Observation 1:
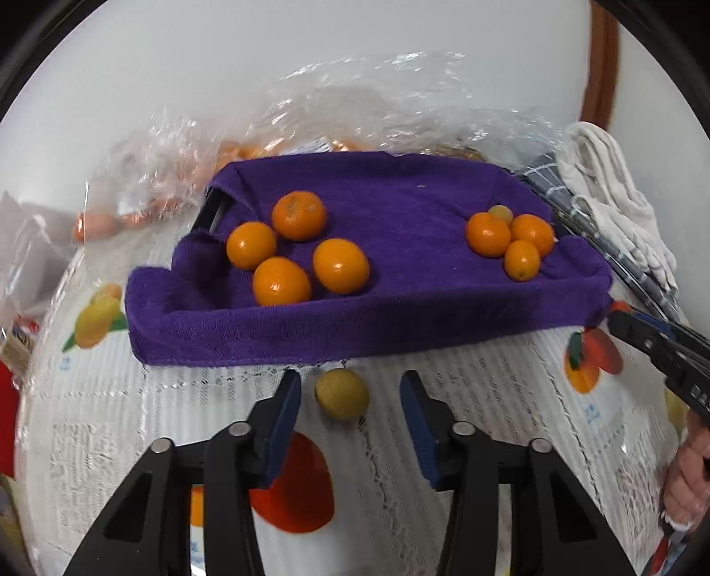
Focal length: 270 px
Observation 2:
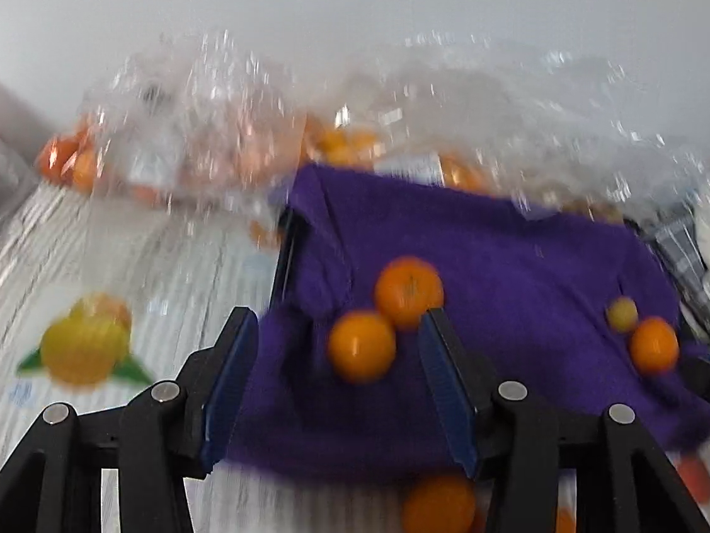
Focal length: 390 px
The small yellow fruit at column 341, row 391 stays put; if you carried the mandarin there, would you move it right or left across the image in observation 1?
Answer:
left
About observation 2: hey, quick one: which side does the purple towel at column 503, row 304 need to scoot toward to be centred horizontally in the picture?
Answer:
left
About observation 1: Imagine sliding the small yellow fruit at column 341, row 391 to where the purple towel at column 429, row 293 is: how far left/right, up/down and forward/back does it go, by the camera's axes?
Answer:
4 cm to the right; 4 cm up; 1 cm forward
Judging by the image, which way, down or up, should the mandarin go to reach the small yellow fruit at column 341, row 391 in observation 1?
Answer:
down
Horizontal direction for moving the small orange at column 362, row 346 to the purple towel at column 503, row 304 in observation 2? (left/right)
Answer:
right
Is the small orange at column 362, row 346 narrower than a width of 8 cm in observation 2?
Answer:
yes
